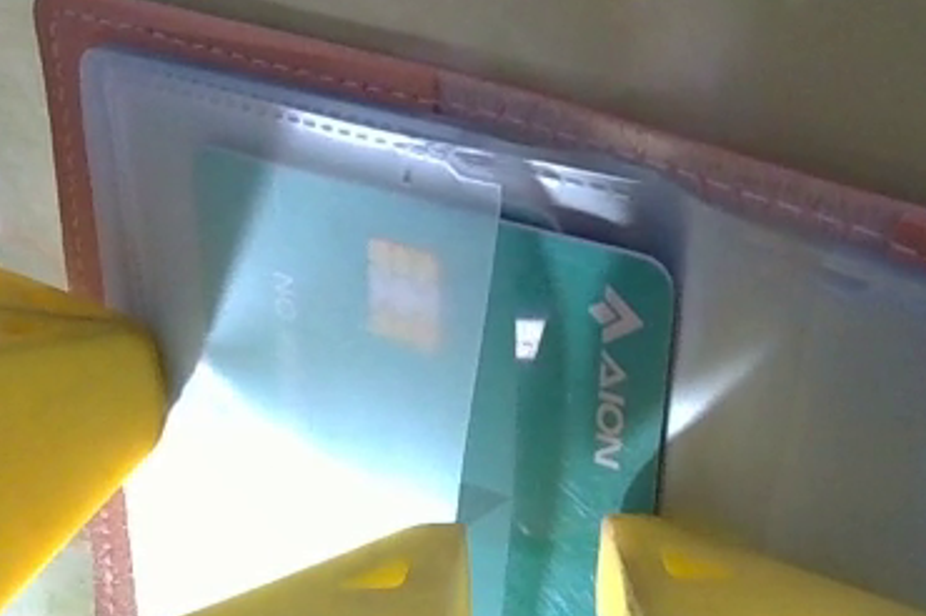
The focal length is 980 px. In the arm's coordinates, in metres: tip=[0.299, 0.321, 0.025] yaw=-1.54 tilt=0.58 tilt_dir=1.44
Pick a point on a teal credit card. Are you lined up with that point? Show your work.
Teal credit card: pixel (471, 356)
Spot straight below the gripper: (573, 526)
Error right in the picture ≈ -0.012 m
Error up in the picture ≈ 0.016 m
Picture right, in the arm's axes = (cos(yaw), sin(yaw)) = (cos(-1.54), sin(-1.54)) = (0.031, -1.000)
Picture up, in the arm's axes = (-sin(yaw), cos(yaw)) = (1.000, 0.031)
Move = error right × picture right + error up × picture up = -0.012 × (0.031, -1.000) + 0.016 × (1.000, 0.031) = (0.016, 0.012) m
New position = tip + move = (0.299, 0.321) + (0.016, 0.012) = (0.315, 0.333) m
Distance to move = √(0.016² + 0.012²) = 0.02000 m
Lined up (within 0.02 m)? 0.02000 ≥ 0.02, so no
